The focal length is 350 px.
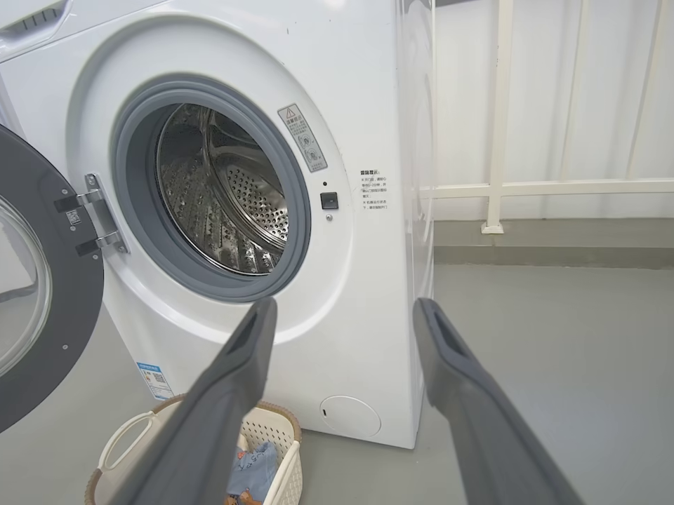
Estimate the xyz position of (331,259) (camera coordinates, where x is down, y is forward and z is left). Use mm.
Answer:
(9, 441, 9)

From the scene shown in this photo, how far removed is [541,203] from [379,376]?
90.1 cm

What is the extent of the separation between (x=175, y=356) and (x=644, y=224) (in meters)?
1.299

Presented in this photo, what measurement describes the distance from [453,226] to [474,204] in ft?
0.325

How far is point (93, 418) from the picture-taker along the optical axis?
702mm

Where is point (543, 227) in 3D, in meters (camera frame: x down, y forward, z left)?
(-0.078, 1.080, -0.640)

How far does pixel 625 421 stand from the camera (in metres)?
0.565

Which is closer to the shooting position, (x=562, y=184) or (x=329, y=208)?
(x=329, y=208)

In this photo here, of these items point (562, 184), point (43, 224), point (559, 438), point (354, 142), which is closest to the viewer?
point (354, 142)

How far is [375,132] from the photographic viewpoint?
33.8cm

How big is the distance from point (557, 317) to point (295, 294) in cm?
67.9

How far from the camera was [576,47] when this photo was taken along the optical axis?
32.68 inches

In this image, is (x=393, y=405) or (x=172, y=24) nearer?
(x=172, y=24)

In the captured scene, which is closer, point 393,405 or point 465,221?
point 393,405

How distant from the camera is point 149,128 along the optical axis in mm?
477

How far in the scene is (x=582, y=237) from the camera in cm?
100.4

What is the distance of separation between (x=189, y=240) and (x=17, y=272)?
0.233 metres

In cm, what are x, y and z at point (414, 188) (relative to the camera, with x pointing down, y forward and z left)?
(-7.4, 40.0, -8.8)

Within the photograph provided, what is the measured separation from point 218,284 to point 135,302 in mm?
168

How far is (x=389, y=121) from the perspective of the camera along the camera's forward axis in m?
0.330

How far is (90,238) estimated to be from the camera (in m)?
0.501

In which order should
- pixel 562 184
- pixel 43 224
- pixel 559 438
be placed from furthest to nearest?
1. pixel 562 184
2. pixel 559 438
3. pixel 43 224

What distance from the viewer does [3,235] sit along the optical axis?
1.325 feet
